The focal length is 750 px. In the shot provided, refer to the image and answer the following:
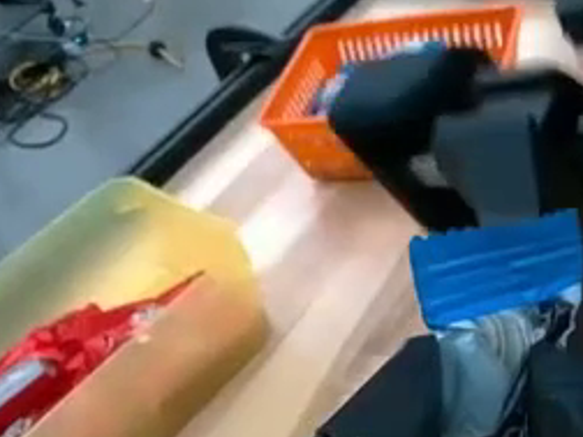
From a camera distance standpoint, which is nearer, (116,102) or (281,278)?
(281,278)

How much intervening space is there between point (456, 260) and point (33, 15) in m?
3.694

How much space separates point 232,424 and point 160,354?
2.05 inches

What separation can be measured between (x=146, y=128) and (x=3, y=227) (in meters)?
0.530

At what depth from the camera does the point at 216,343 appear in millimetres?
381

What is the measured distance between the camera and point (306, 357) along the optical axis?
0.388m

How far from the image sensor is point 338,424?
0.077 metres

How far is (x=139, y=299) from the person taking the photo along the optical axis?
18.60 inches

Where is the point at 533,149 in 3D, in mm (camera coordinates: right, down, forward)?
(47, -14, 142)

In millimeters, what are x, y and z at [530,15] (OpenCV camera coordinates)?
(183, -156, 555)

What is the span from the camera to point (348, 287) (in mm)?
414

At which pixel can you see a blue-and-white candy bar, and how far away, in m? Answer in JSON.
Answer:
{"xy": [496, 364], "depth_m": 0.099}

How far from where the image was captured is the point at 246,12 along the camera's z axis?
9.838 feet

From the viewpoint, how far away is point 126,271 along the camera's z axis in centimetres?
47.6

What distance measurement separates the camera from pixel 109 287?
1.544 ft

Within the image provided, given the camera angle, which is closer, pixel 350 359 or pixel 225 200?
pixel 350 359

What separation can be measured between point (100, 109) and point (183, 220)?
246.2cm

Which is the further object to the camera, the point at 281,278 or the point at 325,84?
the point at 325,84
